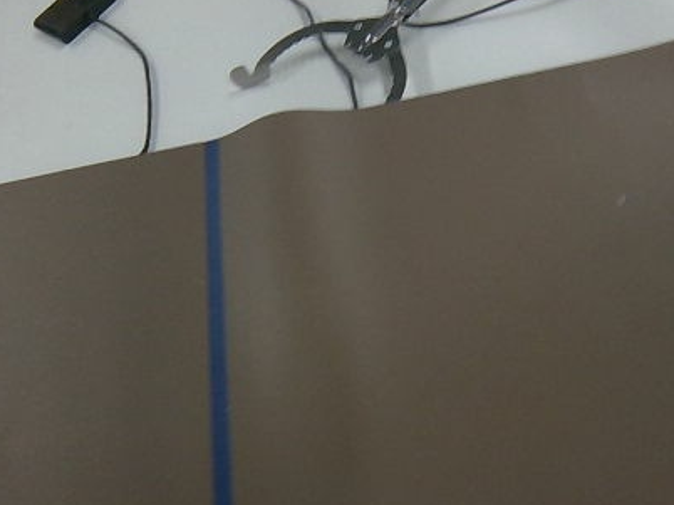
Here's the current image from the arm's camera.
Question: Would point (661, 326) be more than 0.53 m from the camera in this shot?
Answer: Nope

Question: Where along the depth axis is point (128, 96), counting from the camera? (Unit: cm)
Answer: 64.6 cm

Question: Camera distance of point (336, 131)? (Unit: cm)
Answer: 45.2 cm

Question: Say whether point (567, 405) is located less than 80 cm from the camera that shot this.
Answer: Yep

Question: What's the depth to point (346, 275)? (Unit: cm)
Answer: 41.4 cm

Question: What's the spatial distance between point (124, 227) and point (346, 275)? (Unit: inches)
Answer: 5.5 in

